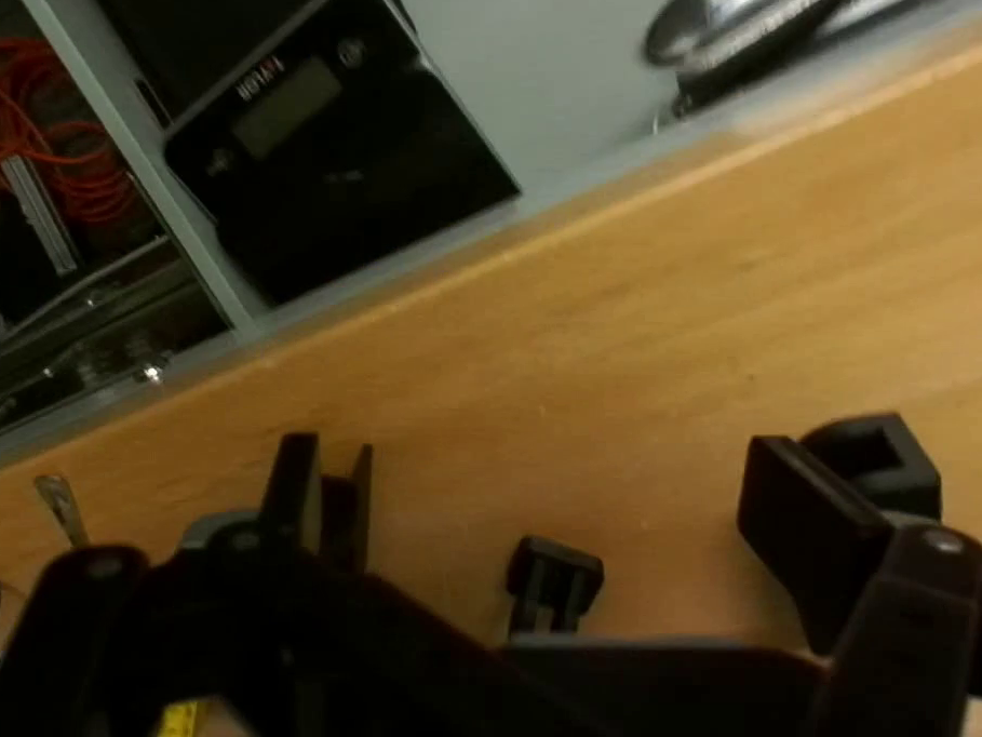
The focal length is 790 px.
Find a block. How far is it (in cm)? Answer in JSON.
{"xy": [884, 460], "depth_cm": 27.8}
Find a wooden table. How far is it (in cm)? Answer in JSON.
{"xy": [641, 316], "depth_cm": 31.1}
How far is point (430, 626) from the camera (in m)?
0.089
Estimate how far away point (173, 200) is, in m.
0.431
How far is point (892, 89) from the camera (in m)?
0.260
